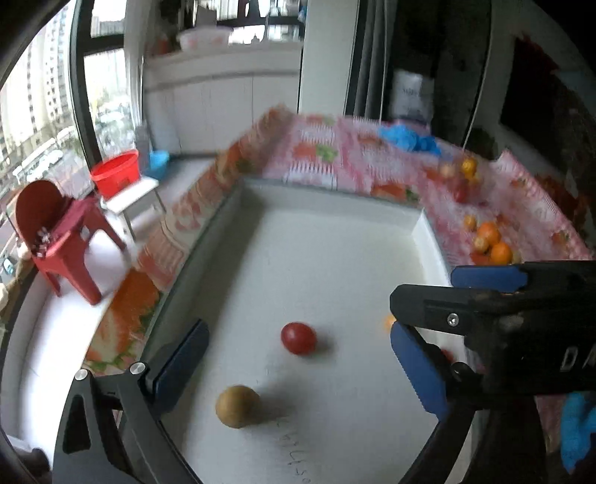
Input: Width of the dark red tomato located at (298, 338) please. Answer in cm.
Output: My estimate is 2.3 cm.
Input: Which object has the greater depth, the dark red tomato located at (298, 338) or the small orange fruit located at (487, 231)?
Output: The small orange fruit is farther.
